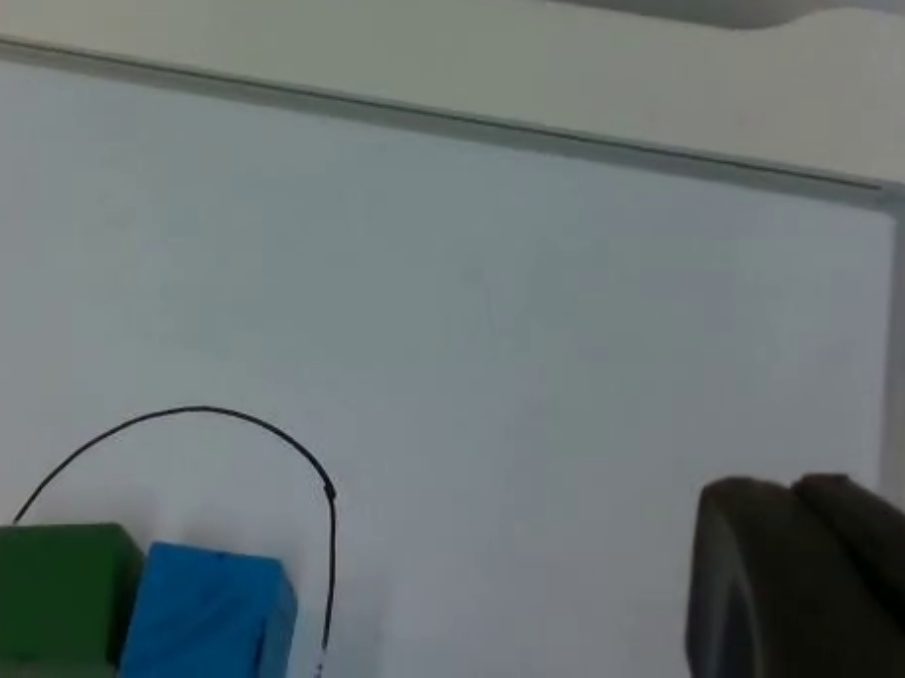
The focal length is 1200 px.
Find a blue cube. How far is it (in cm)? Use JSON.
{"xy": [213, 613], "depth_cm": 42.3}
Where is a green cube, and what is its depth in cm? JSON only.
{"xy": [60, 584], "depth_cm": 43.7}
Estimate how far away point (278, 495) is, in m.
0.50
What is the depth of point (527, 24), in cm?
63.5
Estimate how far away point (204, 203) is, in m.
0.59
